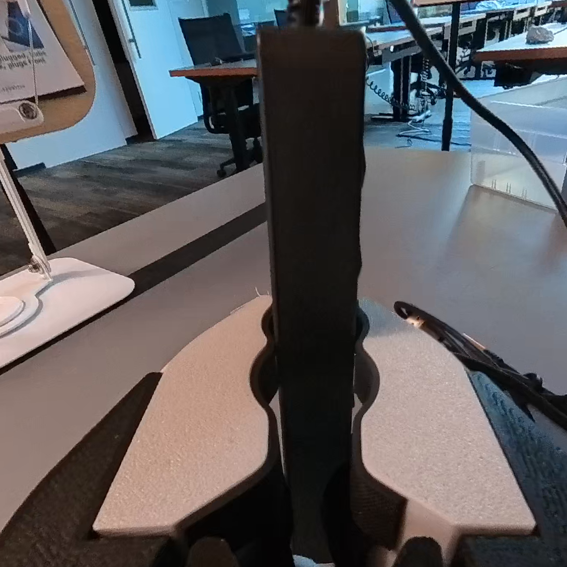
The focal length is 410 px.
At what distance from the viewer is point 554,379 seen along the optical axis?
23.6cm

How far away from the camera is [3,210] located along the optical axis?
11.075 ft

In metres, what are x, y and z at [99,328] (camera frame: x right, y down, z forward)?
(-0.158, 0.044, 0.368)

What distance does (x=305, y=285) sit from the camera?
0.321ft

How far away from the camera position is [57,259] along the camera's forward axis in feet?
1.671

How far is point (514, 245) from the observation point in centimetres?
38.9

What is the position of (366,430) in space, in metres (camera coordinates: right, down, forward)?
(0.016, 0.029, 0.074)

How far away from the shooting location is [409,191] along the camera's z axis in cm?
55.5

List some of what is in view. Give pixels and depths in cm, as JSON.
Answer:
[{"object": "grey table", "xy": [463, 247], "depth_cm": 40.1}, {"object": "black USB hub", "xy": [311, 173], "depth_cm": 8.9}]

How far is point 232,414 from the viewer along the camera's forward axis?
81 mm

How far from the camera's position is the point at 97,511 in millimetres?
64
